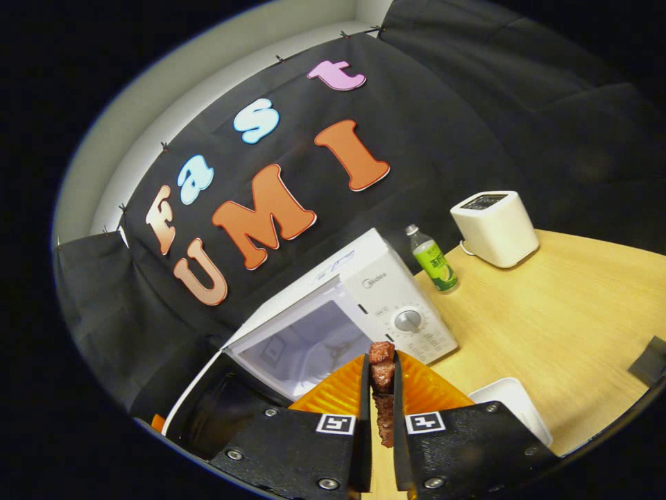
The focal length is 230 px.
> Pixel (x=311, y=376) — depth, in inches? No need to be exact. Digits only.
17
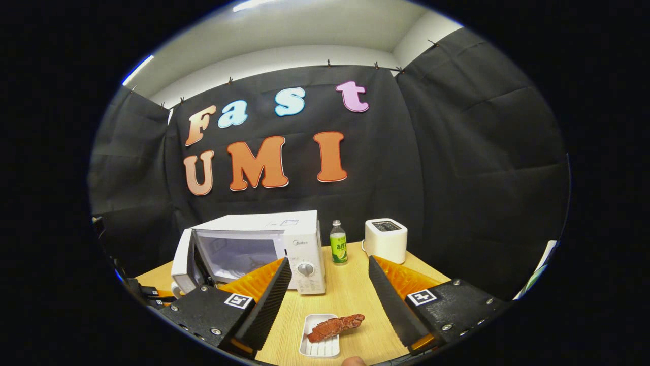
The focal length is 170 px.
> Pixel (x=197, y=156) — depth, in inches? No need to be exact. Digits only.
31
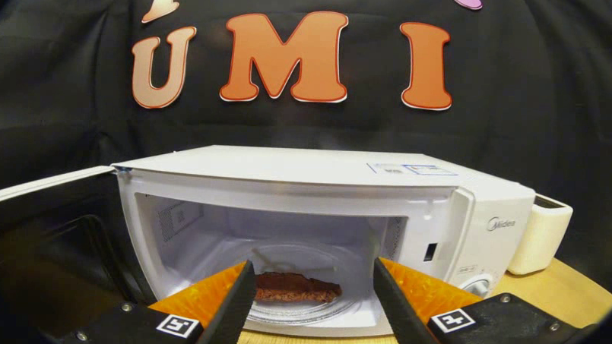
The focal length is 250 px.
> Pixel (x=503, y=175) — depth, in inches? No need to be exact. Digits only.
23
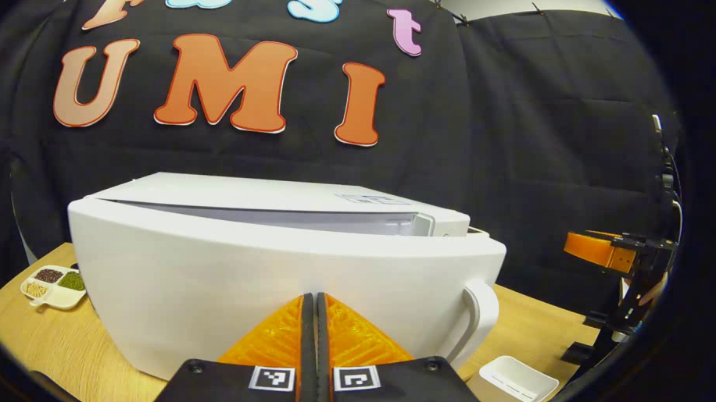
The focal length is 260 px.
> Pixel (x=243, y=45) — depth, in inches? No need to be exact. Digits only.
21
